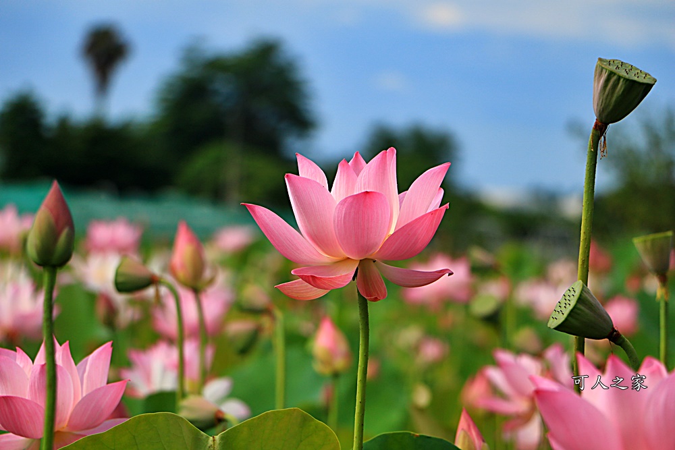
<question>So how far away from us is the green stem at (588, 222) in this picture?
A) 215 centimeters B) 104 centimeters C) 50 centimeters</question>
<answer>B) 104 centimeters</answer>
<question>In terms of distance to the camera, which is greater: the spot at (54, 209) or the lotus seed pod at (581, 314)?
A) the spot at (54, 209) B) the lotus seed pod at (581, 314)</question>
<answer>A) the spot at (54, 209)</answer>
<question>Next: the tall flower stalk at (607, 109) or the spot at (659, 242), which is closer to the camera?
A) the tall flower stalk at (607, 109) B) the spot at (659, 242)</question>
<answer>A) the tall flower stalk at (607, 109)</answer>
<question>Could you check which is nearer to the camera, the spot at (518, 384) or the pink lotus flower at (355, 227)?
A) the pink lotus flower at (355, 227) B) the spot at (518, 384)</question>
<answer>A) the pink lotus flower at (355, 227)</answer>
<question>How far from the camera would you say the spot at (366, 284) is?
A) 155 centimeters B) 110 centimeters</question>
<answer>B) 110 centimeters</answer>
